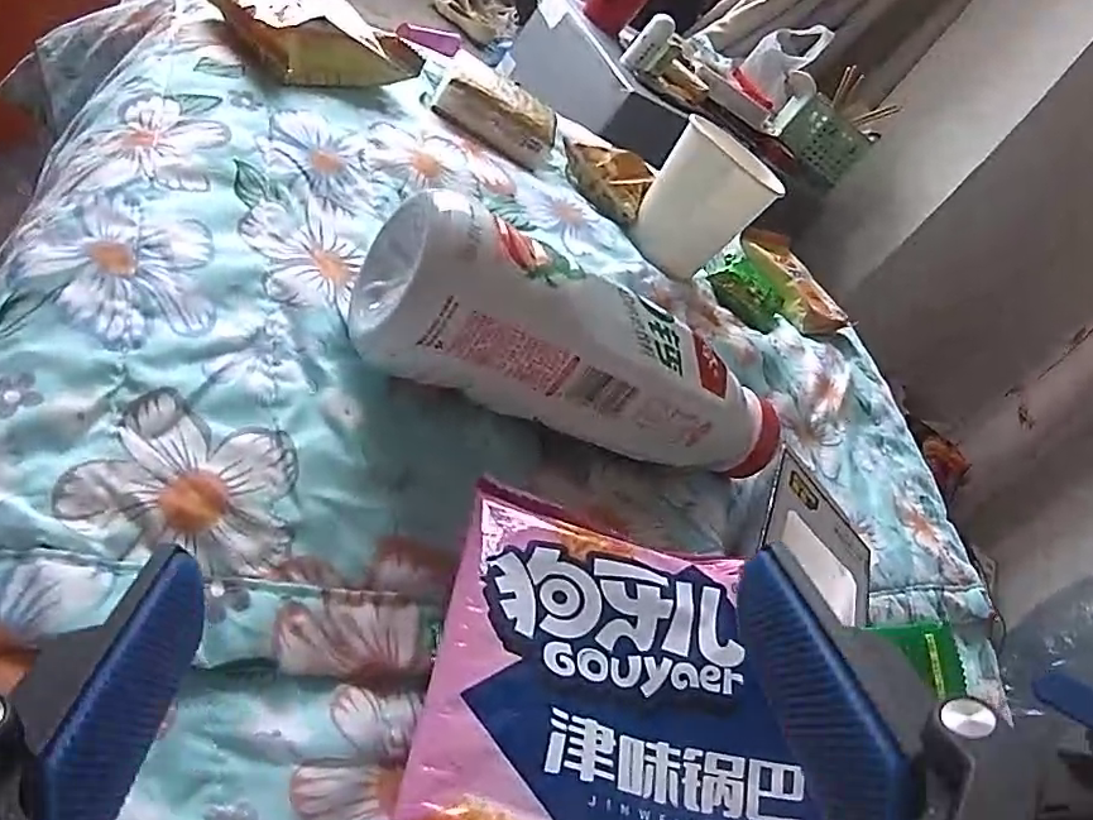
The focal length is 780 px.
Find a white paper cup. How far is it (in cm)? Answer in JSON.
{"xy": [710, 188], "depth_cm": 42.6}
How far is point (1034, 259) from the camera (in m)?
1.449
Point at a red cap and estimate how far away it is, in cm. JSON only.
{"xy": [760, 456], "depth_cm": 33.2}
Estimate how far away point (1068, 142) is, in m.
1.173
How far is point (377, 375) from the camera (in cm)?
27.5
